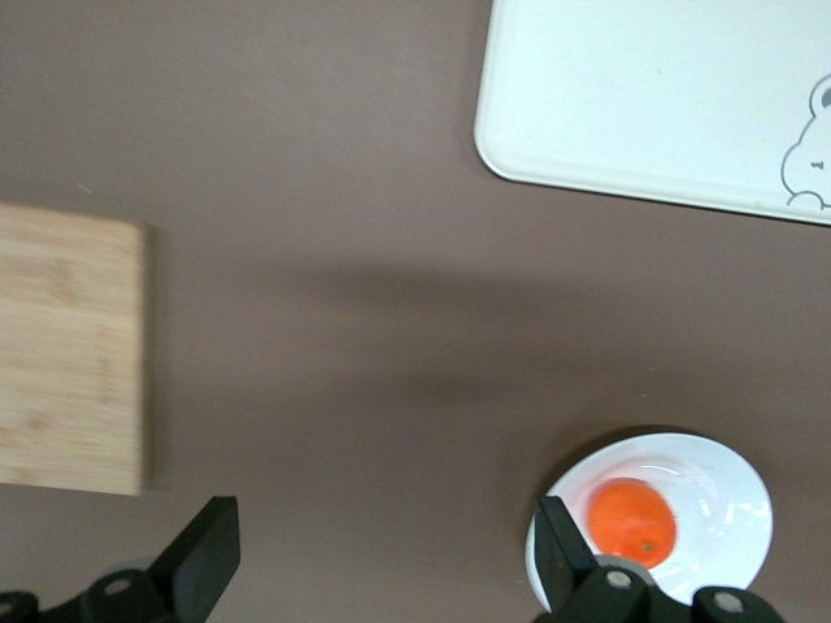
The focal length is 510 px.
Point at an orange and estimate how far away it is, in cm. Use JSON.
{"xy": [630, 518], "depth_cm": 43.5}
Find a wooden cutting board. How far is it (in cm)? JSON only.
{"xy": [70, 266], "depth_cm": 38.6}
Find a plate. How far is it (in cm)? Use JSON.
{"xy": [714, 492], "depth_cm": 45.9}
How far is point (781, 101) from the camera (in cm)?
38.8
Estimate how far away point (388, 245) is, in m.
0.41
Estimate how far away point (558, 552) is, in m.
0.12
